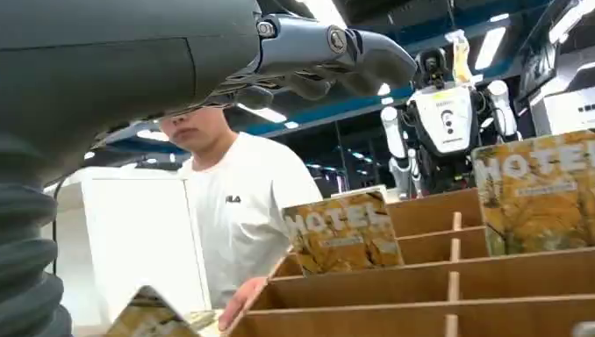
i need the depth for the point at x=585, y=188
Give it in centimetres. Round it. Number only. 13
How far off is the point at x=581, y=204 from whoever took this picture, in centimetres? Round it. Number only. 13
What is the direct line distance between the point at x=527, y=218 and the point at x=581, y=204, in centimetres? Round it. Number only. 2
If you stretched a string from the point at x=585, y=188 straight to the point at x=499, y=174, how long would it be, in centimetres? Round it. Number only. 3
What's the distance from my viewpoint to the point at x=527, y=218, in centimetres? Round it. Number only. 14
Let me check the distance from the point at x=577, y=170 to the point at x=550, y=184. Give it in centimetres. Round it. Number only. 1
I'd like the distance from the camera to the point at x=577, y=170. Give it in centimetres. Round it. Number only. 13
